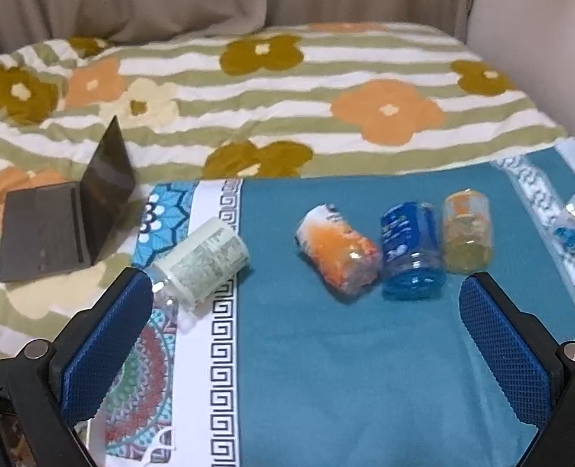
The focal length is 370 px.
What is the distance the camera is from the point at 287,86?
946 millimetres

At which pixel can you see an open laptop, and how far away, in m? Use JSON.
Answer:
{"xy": [74, 214], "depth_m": 0.724}

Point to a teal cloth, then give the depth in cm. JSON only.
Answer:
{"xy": [341, 374], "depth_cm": 33.2}

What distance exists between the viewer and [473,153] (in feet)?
2.484

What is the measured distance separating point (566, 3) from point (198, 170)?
1.194m

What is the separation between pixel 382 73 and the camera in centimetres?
97.8

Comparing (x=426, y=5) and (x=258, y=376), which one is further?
(x=426, y=5)

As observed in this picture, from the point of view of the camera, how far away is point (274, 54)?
3.381ft

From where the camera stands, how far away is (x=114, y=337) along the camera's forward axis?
90 mm

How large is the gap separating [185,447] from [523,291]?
39.5 cm

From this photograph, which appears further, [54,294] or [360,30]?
[360,30]

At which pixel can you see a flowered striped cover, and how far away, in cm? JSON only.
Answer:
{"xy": [252, 102], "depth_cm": 91.7}

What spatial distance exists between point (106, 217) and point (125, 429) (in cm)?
51.5

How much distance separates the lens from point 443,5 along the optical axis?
1.267 m

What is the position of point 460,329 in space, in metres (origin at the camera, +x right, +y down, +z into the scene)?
(0.179, 0.108, 0.347)

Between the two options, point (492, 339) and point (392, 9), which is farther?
point (392, 9)

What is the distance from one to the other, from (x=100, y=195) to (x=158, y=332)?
49.9 cm

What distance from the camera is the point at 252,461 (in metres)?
0.282

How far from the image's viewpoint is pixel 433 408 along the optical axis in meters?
0.300

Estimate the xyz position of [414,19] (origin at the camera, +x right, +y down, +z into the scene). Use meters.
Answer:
(0.562, -0.929, 1.339)
